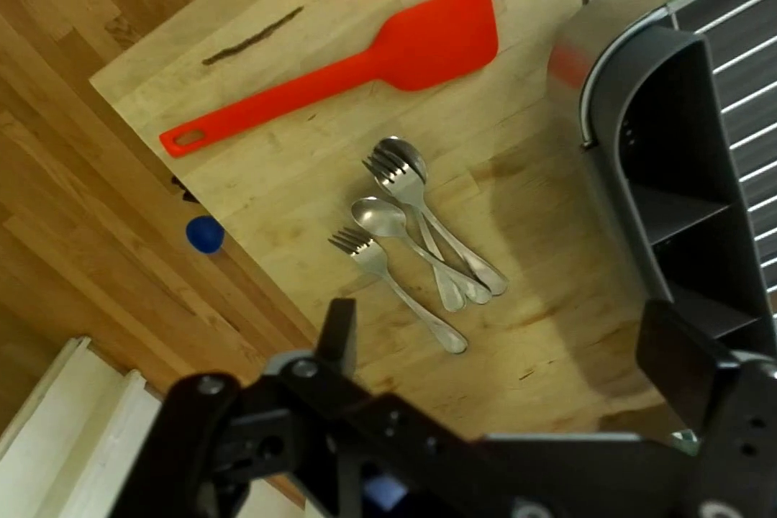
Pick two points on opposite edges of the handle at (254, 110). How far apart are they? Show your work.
Physical size ≈ 17.1 cm
Edges: (164, 146), (373, 63)
Apparent size = √((373 − 164)² + (146 − 63)²) = 225 px
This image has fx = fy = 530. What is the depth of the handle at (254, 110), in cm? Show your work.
Depth = focal length × physical size ÷ apparent size = 530 × 17.1 ÷ 225 = 40.3 cm
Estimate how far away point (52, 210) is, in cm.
143.0
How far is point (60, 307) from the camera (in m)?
1.612
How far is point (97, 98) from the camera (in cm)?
126.8
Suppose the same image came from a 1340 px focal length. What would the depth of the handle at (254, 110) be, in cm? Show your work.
Depth = focal length × physical size ÷ apparent size = 1340 × 17.1 ÷ 225 = 101.8 cm
